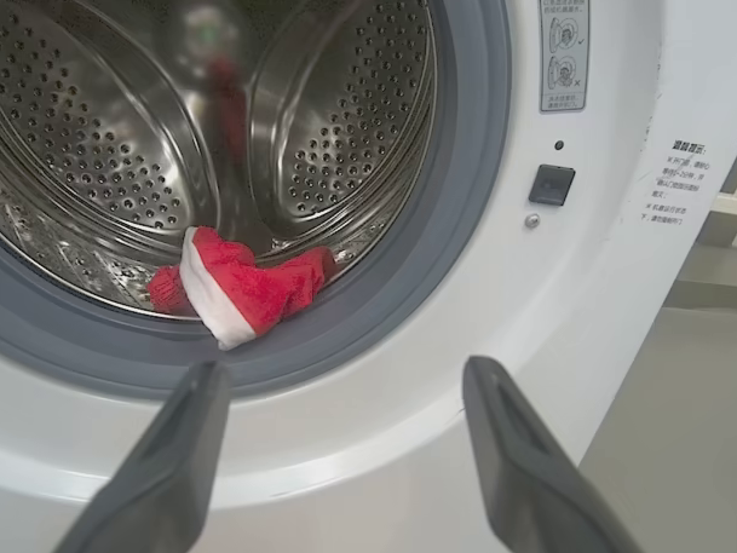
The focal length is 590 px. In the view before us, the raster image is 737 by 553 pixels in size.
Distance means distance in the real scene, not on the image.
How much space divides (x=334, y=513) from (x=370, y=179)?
1.187 ft

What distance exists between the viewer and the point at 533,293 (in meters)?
0.376

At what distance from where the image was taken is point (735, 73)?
312mm

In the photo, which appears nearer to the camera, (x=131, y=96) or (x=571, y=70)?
(x=571, y=70)

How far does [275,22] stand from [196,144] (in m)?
0.154

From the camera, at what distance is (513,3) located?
0.295 metres

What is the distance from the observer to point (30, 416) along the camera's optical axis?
351mm

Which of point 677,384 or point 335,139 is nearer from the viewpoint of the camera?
point 335,139

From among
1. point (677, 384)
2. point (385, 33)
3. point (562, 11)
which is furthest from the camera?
point (677, 384)

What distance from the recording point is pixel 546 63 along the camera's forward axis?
310 mm

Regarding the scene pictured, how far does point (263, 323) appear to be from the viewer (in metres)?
0.372

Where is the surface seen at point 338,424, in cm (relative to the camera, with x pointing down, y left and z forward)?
(10.3, 2.0, 39.8)

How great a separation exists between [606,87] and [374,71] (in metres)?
0.338

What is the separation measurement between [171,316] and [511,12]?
289mm

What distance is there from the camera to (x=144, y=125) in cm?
63.5

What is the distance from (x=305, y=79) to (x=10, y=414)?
17.00 inches

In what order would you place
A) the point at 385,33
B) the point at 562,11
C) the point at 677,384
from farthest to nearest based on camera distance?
1. the point at 677,384
2. the point at 385,33
3. the point at 562,11

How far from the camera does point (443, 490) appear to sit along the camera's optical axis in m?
0.425

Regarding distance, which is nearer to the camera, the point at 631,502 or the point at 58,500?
the point at 58,500

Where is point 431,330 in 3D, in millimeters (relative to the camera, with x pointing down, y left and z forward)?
(36, -41, 378)

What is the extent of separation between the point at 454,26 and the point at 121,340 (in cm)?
26.8

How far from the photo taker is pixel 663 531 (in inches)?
29.94

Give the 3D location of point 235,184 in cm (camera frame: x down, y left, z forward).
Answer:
(-10.4, 15.3, 68.3)
